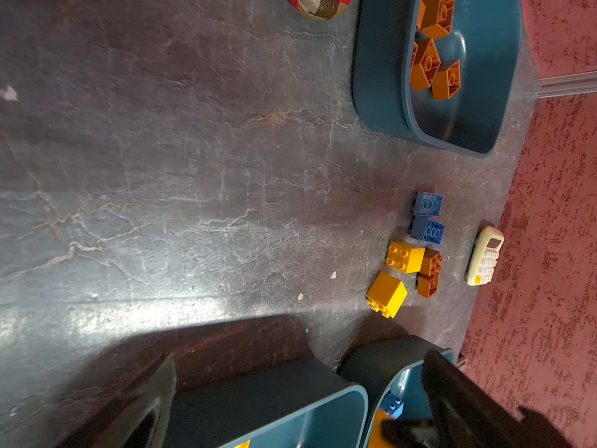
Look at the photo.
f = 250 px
Estimate how far from the lens the spot at (435, 31) is. Measure in cm. Leave out the unit.
Answer: 27.2
How far does the camera sit from the spot at (460, 238) in cm? Leave out the unit.
Answer: 50.7
depth from camera for the spot at (108, 21)
Measure in cm. Leave out the unit.
Answer: 12.9
From this vantage point, how far off is the spot at (116, 128) in cm? Leave out the unit.
Answer: 14.0
Range to the spot at (231, 369) in cm? Leave out the unit.
Answer: 22.5
Camera distance of the spot at (111, 267) in cm? Leave out the unit.
Answer: 15.3
What's the distance from my viewpoint to the spot at (264, 32) in cm? Leave out the unit.
Answer: 17.9
The spot at (435, 31) from the spot at (460, 238), distance in cm? Leave out the unit.
Answer: 36.9
